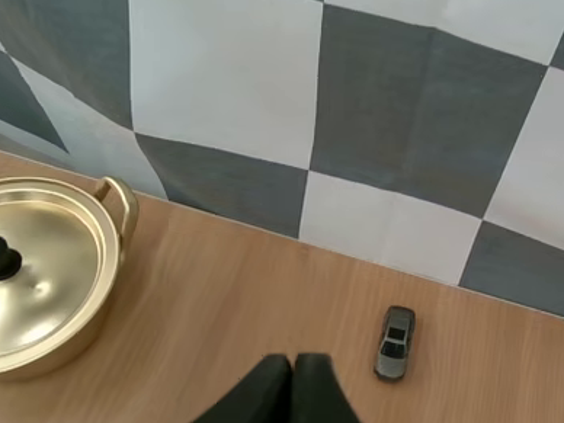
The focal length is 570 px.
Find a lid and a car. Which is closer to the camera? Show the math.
Lid: pixel (2, 271), depth ≈ 40.5 cm
Car: pixel (400, 319), depth ≈ 47.9 cm
Comparison: 40.5 < 47.9
Answer: lid
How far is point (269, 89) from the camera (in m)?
0.444
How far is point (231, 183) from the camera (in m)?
0.518
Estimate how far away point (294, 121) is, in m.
0.461
